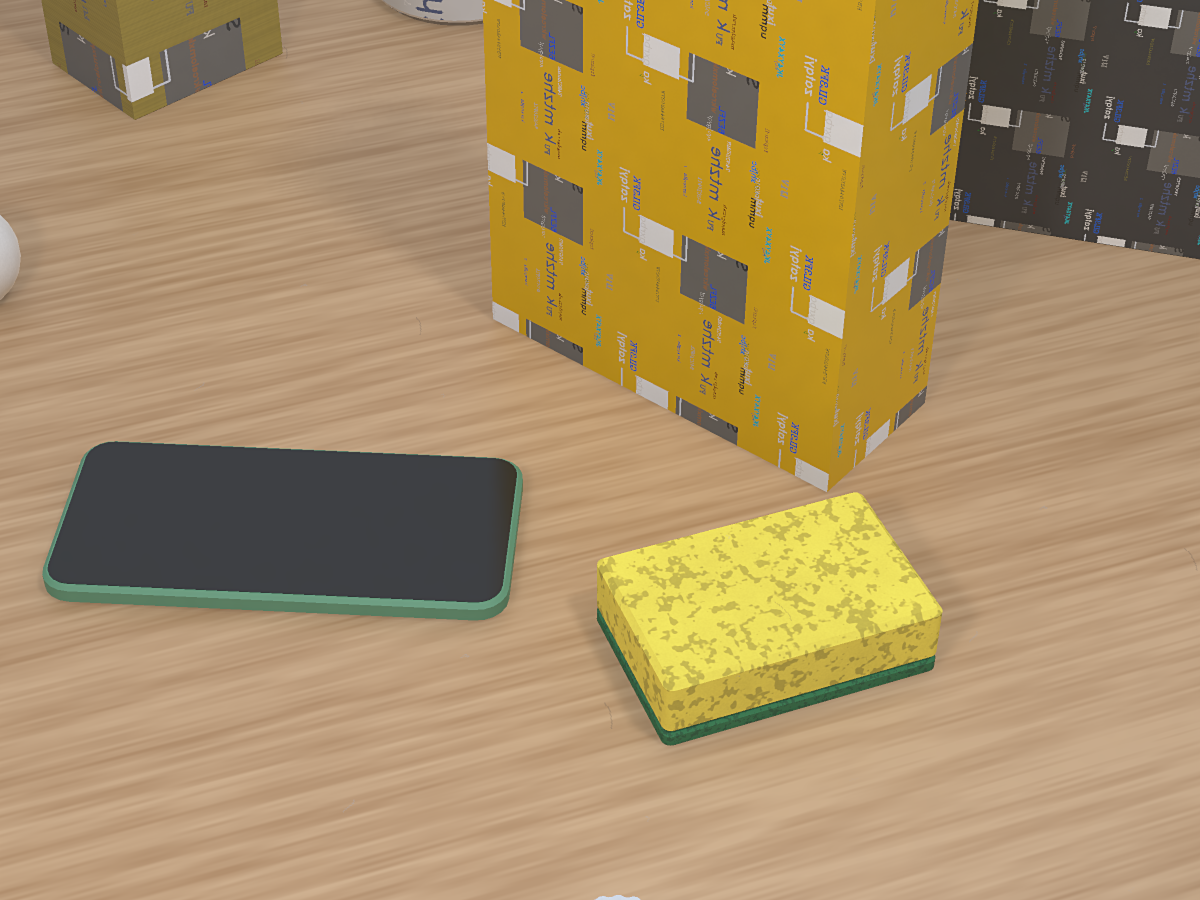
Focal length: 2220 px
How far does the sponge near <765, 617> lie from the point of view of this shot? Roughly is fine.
708 mm.
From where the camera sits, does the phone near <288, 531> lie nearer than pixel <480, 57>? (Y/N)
Y.
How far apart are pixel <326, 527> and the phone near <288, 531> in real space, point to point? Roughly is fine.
13 mm.
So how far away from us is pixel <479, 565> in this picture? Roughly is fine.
754 mm.
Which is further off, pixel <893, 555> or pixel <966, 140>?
Pixel <966, 140>.
